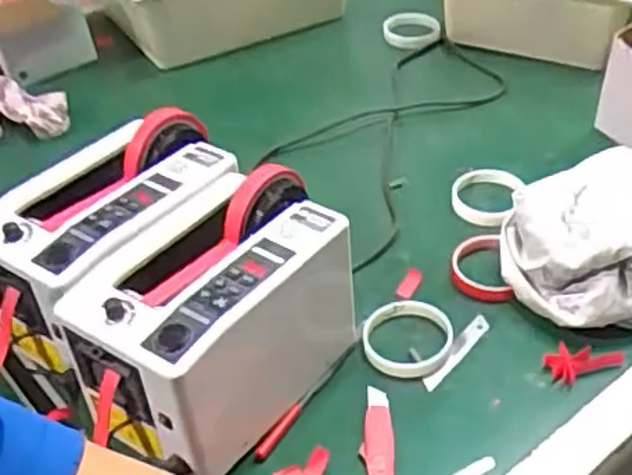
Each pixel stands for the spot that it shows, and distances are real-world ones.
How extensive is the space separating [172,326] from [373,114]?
530mm

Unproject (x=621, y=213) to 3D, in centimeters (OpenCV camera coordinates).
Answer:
(28.2, -2.2, 71.5)

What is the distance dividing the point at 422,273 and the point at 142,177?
0.939 feet

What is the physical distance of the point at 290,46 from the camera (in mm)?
1210

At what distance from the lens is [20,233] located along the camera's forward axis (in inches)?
26.14

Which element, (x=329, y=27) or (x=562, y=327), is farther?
(x=329, y=27)

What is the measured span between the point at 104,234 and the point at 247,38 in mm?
676

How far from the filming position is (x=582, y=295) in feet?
2.35

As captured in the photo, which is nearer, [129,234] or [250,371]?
[129,234]

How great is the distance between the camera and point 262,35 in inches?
49.88

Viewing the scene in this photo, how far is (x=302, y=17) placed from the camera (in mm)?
1230

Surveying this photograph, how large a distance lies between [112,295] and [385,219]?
1.548 feet

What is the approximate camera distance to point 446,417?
692 millimetres

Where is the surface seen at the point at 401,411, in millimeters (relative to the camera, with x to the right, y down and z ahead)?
(78, 160, 704)

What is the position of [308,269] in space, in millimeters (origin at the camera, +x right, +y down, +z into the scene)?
(-6, 29, 694)

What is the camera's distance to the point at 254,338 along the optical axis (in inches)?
29.03

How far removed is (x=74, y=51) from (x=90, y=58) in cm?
2.5

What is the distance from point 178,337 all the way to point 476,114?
0.61m

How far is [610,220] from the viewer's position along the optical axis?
71.2 cm

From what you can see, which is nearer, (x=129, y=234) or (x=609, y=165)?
(x=129, y=234)

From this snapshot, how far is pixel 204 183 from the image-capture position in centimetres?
70.6

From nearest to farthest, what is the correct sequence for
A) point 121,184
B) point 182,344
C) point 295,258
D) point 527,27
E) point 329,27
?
point 182,344 < point 295,258 < point 121,184 < point 527,27 < point 329,27

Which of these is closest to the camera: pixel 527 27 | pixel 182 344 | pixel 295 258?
pixel 182 344
